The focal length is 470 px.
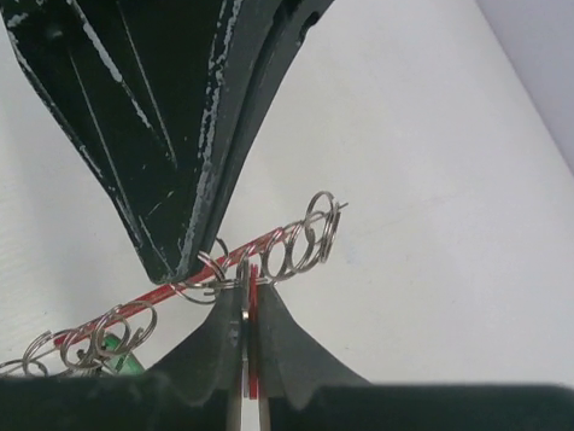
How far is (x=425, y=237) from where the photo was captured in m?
0.487

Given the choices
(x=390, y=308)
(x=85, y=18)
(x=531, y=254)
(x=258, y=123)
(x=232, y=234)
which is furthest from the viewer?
(x=531, y=254)

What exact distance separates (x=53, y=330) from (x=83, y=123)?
22.5cm

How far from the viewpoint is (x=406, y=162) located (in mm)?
514

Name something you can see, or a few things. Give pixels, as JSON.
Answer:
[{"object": "red keyring", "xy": [253, 286]}]

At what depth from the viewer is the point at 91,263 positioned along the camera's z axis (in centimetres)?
32.6

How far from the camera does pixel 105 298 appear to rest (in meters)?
0.322

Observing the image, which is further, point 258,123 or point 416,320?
point 416,320

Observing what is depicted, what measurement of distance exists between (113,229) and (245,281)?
9.25 inches

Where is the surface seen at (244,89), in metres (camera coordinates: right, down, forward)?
(-0.011, -0.031, 0.117)

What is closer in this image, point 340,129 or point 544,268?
point 340,129

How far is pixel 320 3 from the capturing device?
0.125 metres

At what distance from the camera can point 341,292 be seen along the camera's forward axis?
416 millimetres

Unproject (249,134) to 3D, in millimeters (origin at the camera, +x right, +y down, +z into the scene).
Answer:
(-11, -22, 130)

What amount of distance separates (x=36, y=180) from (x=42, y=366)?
132mm

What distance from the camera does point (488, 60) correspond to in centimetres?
65.8

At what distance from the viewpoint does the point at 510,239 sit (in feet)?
1.797

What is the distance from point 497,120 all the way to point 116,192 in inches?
23.24
